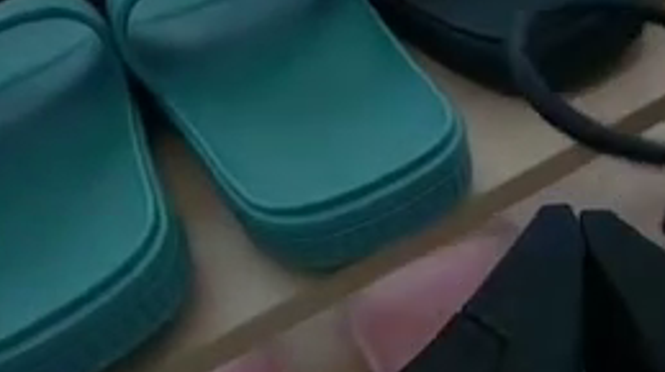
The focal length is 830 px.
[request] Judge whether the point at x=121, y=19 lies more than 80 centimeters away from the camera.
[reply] no
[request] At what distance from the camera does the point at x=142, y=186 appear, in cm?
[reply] roughly 29.5 centimeters
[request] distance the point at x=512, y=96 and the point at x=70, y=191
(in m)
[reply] roughly 0.160 meters
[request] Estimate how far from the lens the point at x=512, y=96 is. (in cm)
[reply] roughly 31.2 centimeters
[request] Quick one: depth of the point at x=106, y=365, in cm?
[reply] roughly 25.9 centimeters
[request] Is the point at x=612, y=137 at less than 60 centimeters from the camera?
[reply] yes
